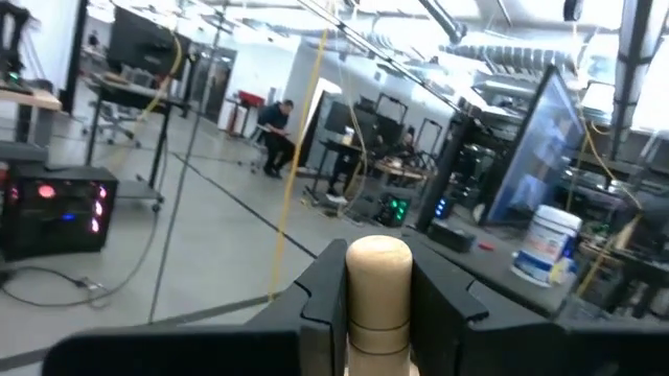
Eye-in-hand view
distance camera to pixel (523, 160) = 0.918 meters
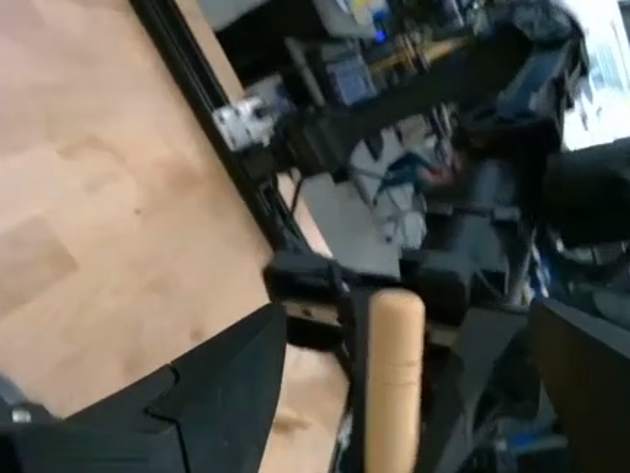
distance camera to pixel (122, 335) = 0.397 meters
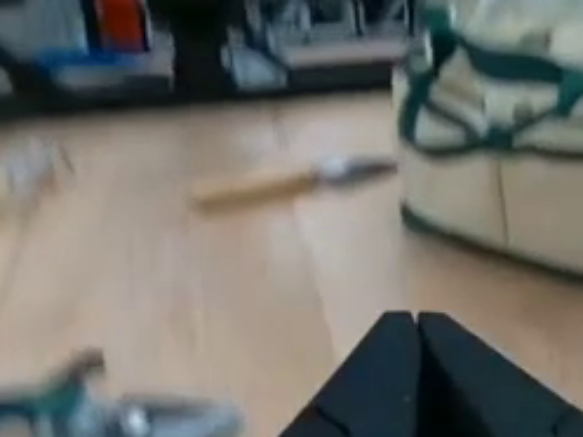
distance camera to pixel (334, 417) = 0.072 meters
